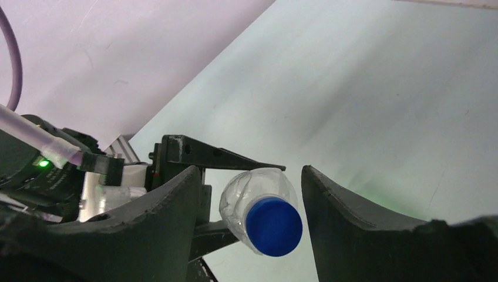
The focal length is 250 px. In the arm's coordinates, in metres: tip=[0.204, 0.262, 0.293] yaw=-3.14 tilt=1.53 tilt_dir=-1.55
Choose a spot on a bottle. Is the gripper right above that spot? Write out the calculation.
Bottle: at (258, 202)
Going straight down, the gripper lands at: (334, 263)
Error right in the image ≈ 0.006 m, after correcting for the viewing angle (in raw pixels, the point is left of the landing spot)
Error up in the image ≈ -0.022 m, after correcting for the viewing angle (in raw pixels, the point is above the landing spot)
Image right, in the arm's axes = (cos(yaw), sin(yaw)) = (cos(-3.14), sin(-3.14)) = (-1.000, -0.002)
Image up, in the arm's axes = (-sin(yaw), cos(yaw)) = (0.002, -1.000)
Move = error right × image right + error up × image up = 0.006 × (-1.000, -0.002) + (-0.022) × (0.002, -1.000) = (-0.006, 0.022) m
Target = tip + move = (0.204, 0.262) + (-0.006, 0.022) = (0.198, 0.284) m
Distance to move = √((-0.006)² + 0.022²) = 0.023 m
Lined up (within 0.02 m)? 0.023 ≥ 0.02, so no
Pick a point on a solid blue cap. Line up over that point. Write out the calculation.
Solid blue cap: at (273, 223)
Going straight down, the gripper lands at: (334, 263)
Error right in the image ≈ 0.011 m, after correcting for the viewing angle (in raw pixels, the point is left of the landing spot)
Error up in the image ≈ -0.031 m, after correcting for the viewing angle (in raw pixels, the point is above the landing spot)
Image right, in the arm's axes = (cos(yaw), sin(yaw)) = (cos(-3.14), sin(-3.14)) = (-1.000, -0.002)
Image up, in the arm's axes = (-sin(yaw), cos(yaw)) = (0.002, -1.000)
Move = error right × image right + error up × image up = 0.011 × (-1.000, -0.002) + (-0.031) × (0.002, -1.000) = (-0.011, 0.031) m
Target = tip + move = (0.204, 0.262) + (-0.011, 0.031) = (0.193, 0.293) m
Distance to move = √((-0.011)² + 0.031²) = 0.033 m
Lined up to begin with (within 0.02 m)? 0.033 ≥ 0.02, so no
